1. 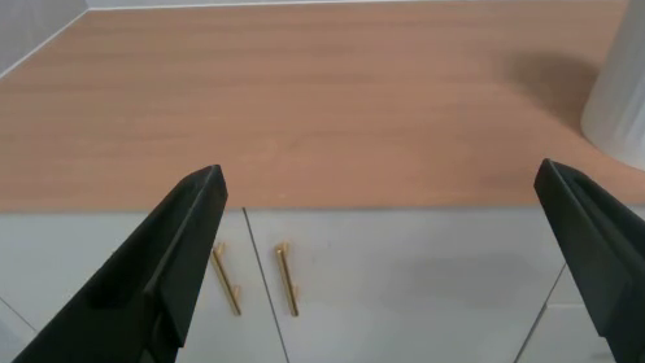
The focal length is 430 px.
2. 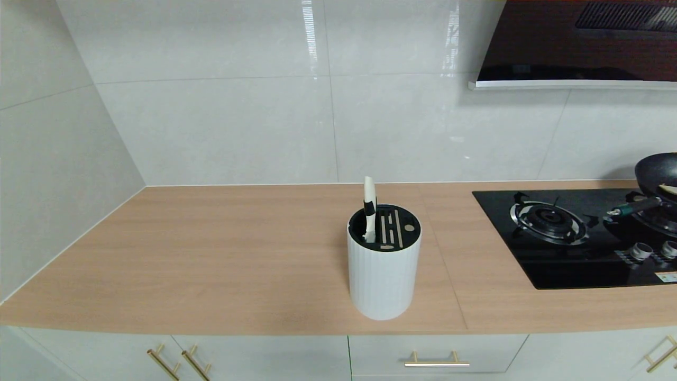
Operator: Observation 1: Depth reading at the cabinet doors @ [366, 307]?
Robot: Approx. 63.5 centimeters
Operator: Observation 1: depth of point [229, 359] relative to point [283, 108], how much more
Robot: Approx. 20.6 centimeters
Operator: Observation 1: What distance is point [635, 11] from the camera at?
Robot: Approx. 39.2 centimeters
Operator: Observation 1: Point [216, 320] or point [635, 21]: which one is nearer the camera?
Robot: Point [635, 21]
